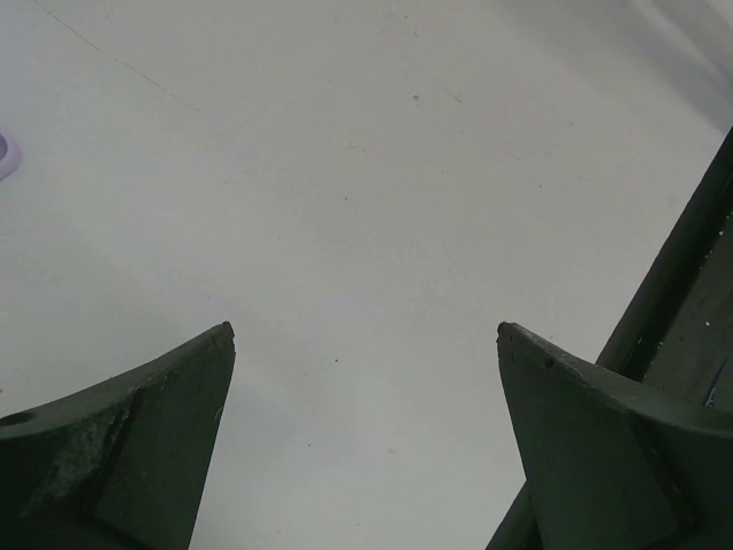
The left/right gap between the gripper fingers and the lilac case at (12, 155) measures 8.4 inches to the left.
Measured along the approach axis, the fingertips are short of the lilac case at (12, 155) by 5.7 inches.
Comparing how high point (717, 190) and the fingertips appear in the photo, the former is higher.
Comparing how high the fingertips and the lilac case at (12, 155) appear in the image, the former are lower.
